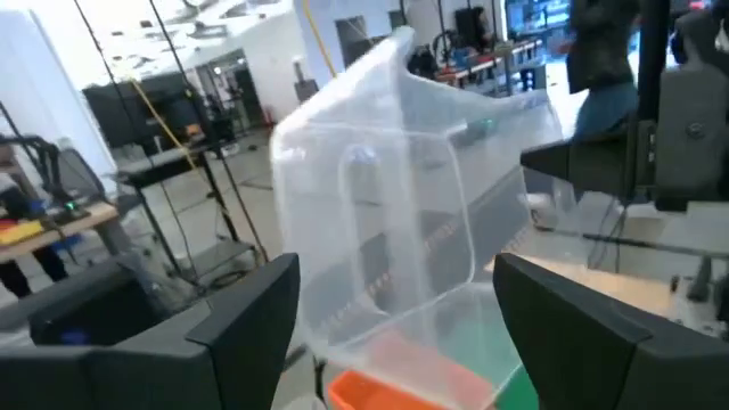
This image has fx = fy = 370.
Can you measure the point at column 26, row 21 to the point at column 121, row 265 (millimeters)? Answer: 2544 mm
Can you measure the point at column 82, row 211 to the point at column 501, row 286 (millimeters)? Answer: 2594 mm
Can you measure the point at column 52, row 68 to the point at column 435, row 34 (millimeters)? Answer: 4366 mm
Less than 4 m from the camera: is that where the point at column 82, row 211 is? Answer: Yes
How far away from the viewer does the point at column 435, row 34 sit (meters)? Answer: 5.162 m
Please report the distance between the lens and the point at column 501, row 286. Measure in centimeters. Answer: 10.4 cm
